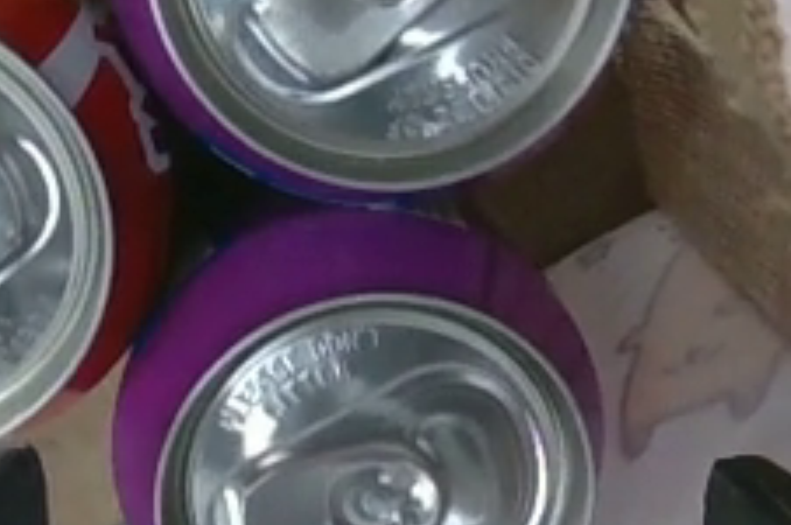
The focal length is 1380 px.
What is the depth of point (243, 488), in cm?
16.7
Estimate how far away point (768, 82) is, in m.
0.144
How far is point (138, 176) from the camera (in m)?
0.158
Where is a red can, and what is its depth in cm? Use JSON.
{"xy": [19, 1], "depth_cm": 15.3}
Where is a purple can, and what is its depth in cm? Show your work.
Position in the image: (355, 442)
Endpoints: (113, 449), (600, 449)
Span in pixels = 600 − 113 = 487 px
Physical span ≈ 6.1 cm
Distance from the camera = focal length × physical span ÷ span in pixels = 1380 × 6.1 ÷ 487 = 17.3 cm
